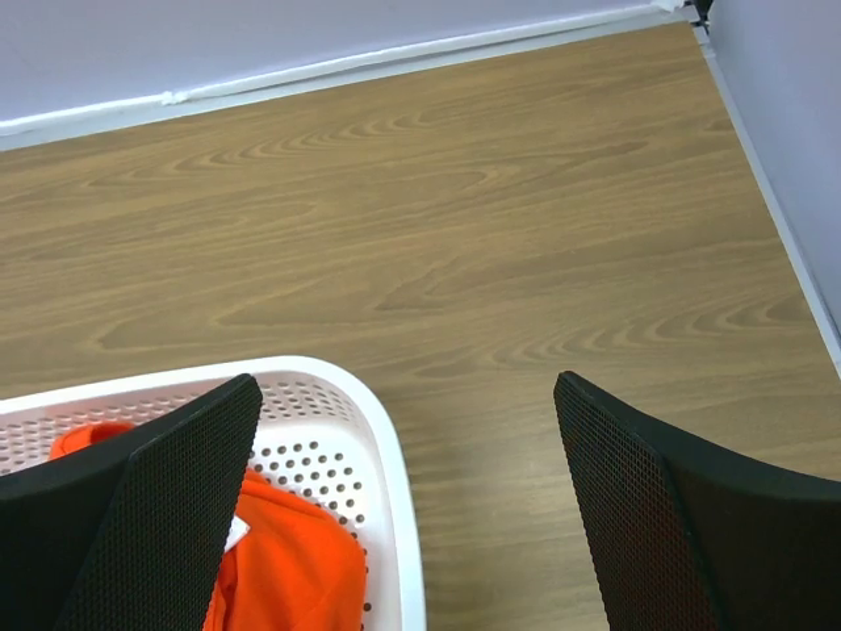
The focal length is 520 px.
Could you work out how far sideways the hand needs to shift to line up with the fabric at <293, 577>? Answer in a sentence.
Compared with the fingertips, the fabric at <293, 577> sits off to the side by 6.9 cm to the left.
Sideways move to line up with the basket at <325, 443>, please. Answer in a sentence.
In the left-right direction, the basket at <325, 443> is displaced from the claw by 6.4 cm to the left.
What's the distance from my viewpoint to the fabric at <293, 577>? Answer in a sentence.
The range from the camera to the fabric at <293, 577> is 29.6 cm.
how much further forward from fingertips to the basket at <325, 443>
Answer in a sentence.
The remaining forward travel before the fingers are even with the basket at <325, 443> is 8.9 cm.
